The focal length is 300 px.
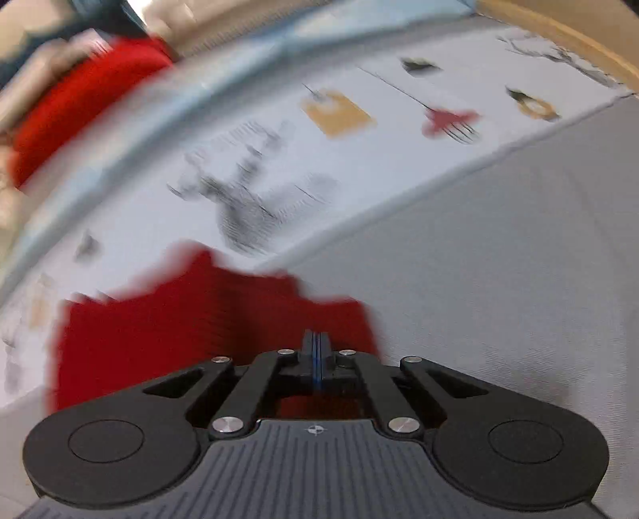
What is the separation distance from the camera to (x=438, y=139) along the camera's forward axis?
278mm

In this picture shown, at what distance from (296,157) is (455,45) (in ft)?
1.277

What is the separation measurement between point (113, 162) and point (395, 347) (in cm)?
67.6

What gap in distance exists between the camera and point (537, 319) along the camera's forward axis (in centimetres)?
16.5

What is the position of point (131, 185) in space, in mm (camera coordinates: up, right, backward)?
(154, -342, -462)

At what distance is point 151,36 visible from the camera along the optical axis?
702 millimetres

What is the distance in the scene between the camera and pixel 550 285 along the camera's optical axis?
17.2cm

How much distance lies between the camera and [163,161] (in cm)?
45.6

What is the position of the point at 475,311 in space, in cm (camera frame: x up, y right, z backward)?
(-3.0, 11.0, -18.6)

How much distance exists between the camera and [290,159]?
13.05 inches

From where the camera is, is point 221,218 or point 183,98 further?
point 183,98

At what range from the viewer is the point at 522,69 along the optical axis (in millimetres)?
305

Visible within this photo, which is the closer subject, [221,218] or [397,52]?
[221,218]

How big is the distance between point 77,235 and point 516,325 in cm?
70.1

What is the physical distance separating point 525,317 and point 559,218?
0.335ft

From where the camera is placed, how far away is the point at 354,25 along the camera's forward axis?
19.29 inches

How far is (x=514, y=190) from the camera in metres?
0.220

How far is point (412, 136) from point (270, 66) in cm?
38.6

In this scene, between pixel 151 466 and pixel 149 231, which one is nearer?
pixel 151 466

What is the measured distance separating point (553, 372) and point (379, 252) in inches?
6.42

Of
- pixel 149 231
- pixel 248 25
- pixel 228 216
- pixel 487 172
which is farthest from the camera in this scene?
pixel 248 25

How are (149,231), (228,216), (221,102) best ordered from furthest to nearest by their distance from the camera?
(221,102), (149,231), (228,216)

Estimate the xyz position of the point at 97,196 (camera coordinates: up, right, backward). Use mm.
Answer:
(160, -485, -516)
